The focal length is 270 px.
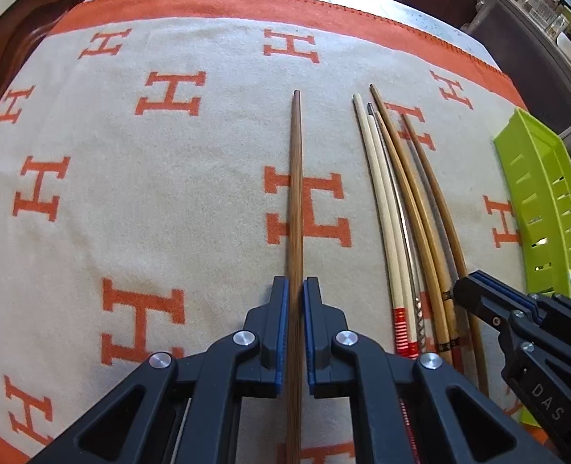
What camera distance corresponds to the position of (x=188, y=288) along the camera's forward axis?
0.414ft

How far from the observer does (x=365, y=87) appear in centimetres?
19.0

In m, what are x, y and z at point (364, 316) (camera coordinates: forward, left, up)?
(0.136, -0.041, -0.046)

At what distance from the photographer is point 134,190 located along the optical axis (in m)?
0.135

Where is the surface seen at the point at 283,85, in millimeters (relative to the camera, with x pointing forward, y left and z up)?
(175, 3, 104)

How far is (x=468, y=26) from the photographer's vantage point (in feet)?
2.029

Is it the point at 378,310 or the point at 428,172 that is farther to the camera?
the point at 428,172

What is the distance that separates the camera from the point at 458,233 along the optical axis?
0.164 meters

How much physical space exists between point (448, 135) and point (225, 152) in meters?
0.183

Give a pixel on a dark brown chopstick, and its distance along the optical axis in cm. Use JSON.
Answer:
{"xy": [295, 197], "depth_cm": 14.8}

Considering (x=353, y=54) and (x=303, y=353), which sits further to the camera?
(x=353, y=54)

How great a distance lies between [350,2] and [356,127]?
238 mm

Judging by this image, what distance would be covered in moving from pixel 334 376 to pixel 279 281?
55 millimetres

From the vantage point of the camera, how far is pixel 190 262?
0.426ft

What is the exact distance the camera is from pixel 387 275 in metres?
0.146

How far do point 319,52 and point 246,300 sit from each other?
20.2cm

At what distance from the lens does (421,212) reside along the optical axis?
0.160 meters

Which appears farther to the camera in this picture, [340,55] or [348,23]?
[348,23]
